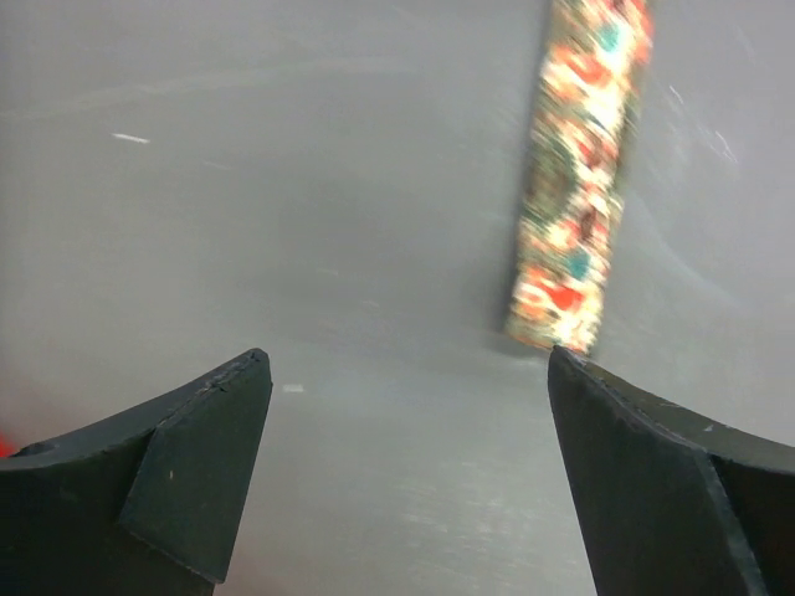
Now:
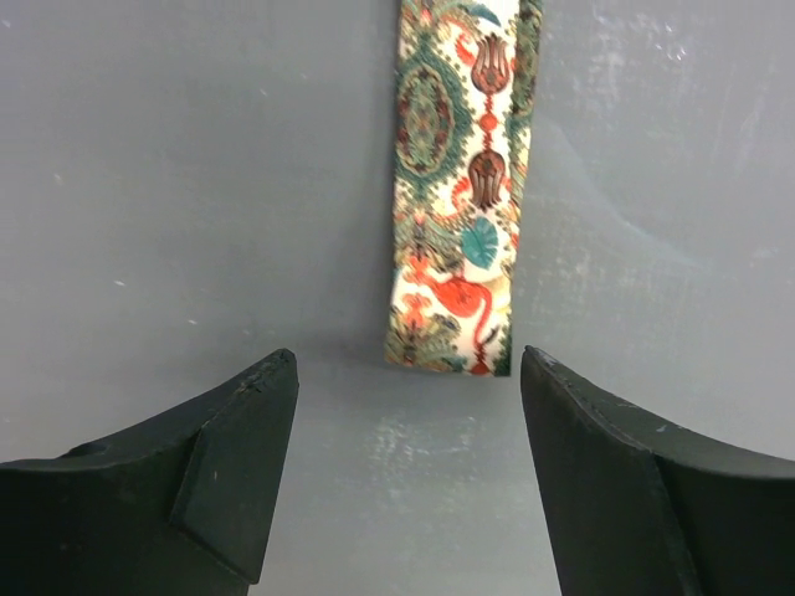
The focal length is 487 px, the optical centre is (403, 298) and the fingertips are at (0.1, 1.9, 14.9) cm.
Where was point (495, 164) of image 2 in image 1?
[594, 215]
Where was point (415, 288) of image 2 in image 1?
[530, 288]
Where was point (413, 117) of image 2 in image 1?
[538, 180]
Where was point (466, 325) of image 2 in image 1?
[564, 316]
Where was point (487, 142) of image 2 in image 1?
[589, 200]
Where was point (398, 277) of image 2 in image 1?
[518, 279]
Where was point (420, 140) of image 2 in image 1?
[542, 195]
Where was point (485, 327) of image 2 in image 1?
[578, 319]
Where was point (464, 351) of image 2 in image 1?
[561, 333]
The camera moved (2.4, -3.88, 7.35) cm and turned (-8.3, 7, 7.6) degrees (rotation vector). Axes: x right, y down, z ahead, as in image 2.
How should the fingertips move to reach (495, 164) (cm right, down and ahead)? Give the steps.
Same point in image 1: (594, 215)
Lens distortion: small
Corrected for the turn = (594, 215) rotated by (8.3, -7, -7.6) degrees = (517, 124)
Disparity in y = 124 − 164 = -40 px
Pixels from centre = 124 − 298 = -174 px
Depth = (focal length × move down − pixels from centre × move ahead) / disparity = (487 × (-3.88) − (-174) × 7.35) / (-40) = (-1889.56 − (-1278.9)) / (-40) = -610.66 / (-40) = 15.3 cm
Right of the camera = (x − centre x) × depth / focal length = (495 − 403) × 15.3 / 487 = 2.9 cm
Down from the camera = (y − centre y) × depth / focal length = (164 − 298) × 15.3 / 487 = -4.2 cm
From the fingertips = (right, down, depth) − fingertips = (2.9, -4.2, 15.3) − (0.1, 1.9, 14.9) = (2.8, -6.1, 0.4) cm
Between the fingers? no
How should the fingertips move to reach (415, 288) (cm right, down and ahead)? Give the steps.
Same point in image 1: (530, 288)
Lens distortion: small
Corrected for the turn = (530, 288) rotated by (8.3, -7, -7.6) degrees = (463, 205)
Disparity in y = 205 − 288 = -83 px
Pixels from centre = 205 − 298 = -93 px
Depth = (focal length × move down − pixels from centre × move ahead) / disparity = (487 × (-3.88) − (-93) × 7.35) / (-83) = (-1889.56 − (-683.55)) / (-83) = -1206.01 / (-83) = 14.5 cm
Right of the camera = (x − centre x) × depth / focal length = (415 − 403) × 14.5 / 487 = 0.4 cm
Down from the camera = (y − centre y) × depth / focal length = (288 − 298) × 14.5 / 487 = -0.3 cm
From the fingertips = (right, down, depth) − fingertips = (0.4, -0.3, 14.5) − (0.1, 1.9, 14.9) = (0.3, -2.2, -0.4) cm
Between the fingers? maybe
